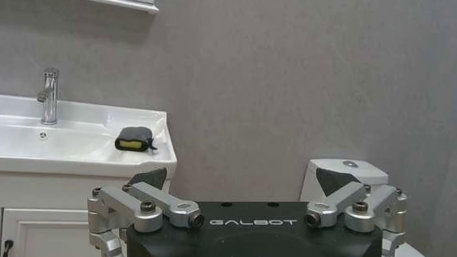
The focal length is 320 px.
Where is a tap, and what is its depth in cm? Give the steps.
Location: (48, 95)
Endpoints: (46, 124), (48, 68)
Size in the image = √((48 − 46)² + (124 − 68)²) = 56 px
Physical size ≈ 19.5 cm
Distance = focal length × physical size ÷ size in the image = 320 × 19.5 ÷ 56 = 111.4 cm
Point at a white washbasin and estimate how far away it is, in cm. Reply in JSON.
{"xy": [12, 141], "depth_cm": 100.5}
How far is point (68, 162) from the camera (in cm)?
72.7
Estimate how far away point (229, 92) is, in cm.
129.9
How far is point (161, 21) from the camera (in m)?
1.177
